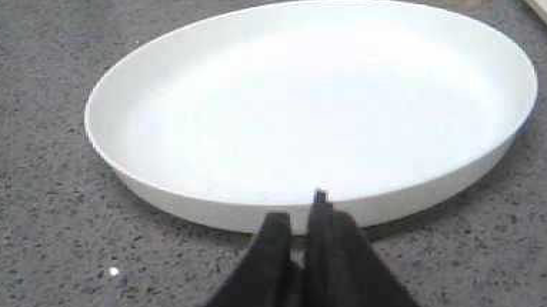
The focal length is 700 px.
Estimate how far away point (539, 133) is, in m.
0.28
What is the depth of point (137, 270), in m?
0.23
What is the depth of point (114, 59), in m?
0.39
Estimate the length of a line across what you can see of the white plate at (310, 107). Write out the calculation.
Actual size ≈ 17.0 cm
Edges: (88, 138), (537, 92)
Size in pixels = √((537 - 88)² + (138 - 92)²) = 451 px
